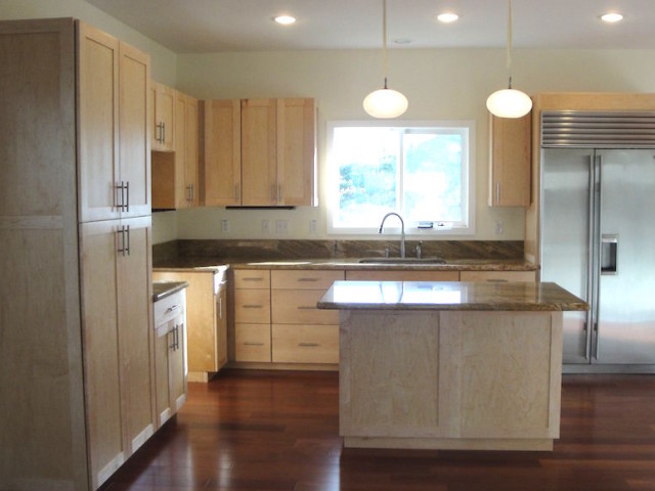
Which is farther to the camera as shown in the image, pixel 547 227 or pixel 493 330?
pixel 547 227

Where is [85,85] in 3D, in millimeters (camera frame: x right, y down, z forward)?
(-1030, -682, 2957)

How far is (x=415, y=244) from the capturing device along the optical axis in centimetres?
571

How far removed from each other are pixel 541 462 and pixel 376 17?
2917 millimetres

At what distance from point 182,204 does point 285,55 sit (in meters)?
1.54

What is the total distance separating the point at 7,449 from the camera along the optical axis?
3.06m

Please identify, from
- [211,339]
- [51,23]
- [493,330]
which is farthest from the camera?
[211,339]

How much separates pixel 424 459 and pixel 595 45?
363 cm

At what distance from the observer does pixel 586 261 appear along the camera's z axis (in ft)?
16.6

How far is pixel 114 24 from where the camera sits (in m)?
4.60

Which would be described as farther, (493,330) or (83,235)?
(493,330)

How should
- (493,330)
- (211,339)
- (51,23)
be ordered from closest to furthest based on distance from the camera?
(51,23)
(493,330)
(211,339)

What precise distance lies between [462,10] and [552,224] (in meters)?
1.73

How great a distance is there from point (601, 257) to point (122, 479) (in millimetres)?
3615

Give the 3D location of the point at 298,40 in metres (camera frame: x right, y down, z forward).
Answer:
(-0.22, -1.56, 5.24)

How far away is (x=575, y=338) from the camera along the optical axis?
16.8 feet

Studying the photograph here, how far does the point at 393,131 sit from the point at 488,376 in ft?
9.00

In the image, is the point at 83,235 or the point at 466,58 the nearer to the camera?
the point at 83,235

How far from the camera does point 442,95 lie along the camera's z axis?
5.62 meters

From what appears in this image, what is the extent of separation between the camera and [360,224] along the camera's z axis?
19.0 ft

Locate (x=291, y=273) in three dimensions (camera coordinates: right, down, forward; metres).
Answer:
(-0.27, 0.21, 5.24)

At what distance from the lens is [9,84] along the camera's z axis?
9.63ft

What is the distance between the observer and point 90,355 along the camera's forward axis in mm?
3047
